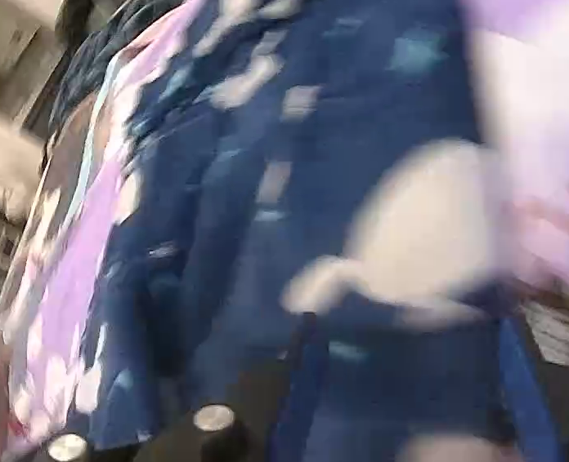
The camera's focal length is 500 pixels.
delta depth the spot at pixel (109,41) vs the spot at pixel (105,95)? 0.31 metres.
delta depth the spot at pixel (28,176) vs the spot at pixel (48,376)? 2.50 metres.
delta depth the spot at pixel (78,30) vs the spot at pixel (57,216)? 0.58 metres.
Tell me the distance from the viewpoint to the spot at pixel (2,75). 3.55 metres.
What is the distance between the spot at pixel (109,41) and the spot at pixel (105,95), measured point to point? 0.41 metres.
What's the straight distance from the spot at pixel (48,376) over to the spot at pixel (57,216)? 0.45 metres.
